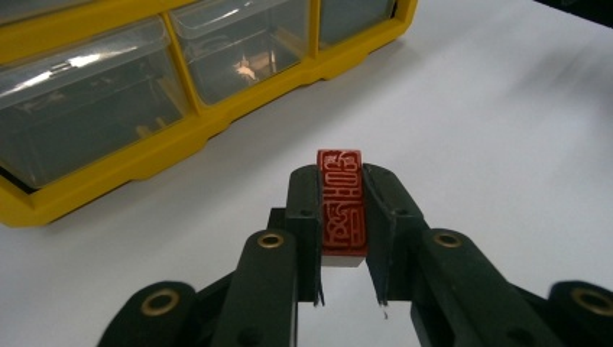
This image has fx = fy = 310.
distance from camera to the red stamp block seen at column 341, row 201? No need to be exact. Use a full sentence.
In this image, the depth of the red stamp block seen at column 341, row 201 is roughly 9 centimeters.
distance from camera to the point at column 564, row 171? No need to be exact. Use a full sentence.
In this image, the depth of the point at column 564, row 171 is roughly 25 centimeters.
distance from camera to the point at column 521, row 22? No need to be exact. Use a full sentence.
In this image, the depth of the point at column 521, row 22 is roughly 39 centimeters.
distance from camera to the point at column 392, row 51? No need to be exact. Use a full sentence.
In this image, the depth of the point at column 392, row 51 is roughly 35 centimeters.
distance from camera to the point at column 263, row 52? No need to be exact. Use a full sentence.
In this image, the depth of the point at column 263, row 52 is roughly 25 centimeters.
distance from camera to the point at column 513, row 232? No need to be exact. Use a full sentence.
In this image, the depth of the point at column 513, row 232 is roughly 22 centimeters.
